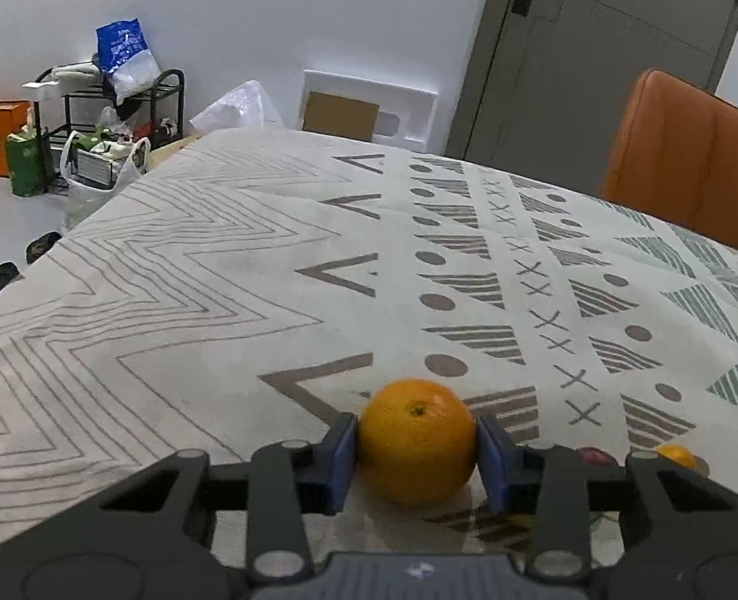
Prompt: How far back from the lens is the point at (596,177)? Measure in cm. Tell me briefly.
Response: Somewhere near 156.3 cm.

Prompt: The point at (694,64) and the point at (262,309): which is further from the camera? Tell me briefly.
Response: the point at (694,64)

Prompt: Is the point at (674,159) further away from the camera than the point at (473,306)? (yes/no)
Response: Yes.

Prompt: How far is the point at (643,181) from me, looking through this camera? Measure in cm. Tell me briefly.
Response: About 56.8 cm from the camera.

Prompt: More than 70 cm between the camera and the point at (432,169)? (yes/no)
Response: No.

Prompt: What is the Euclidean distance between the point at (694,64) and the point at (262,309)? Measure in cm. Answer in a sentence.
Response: I'd say 177.5 cm.

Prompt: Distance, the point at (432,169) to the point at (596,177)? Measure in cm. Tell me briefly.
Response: Around 143.8 cm.

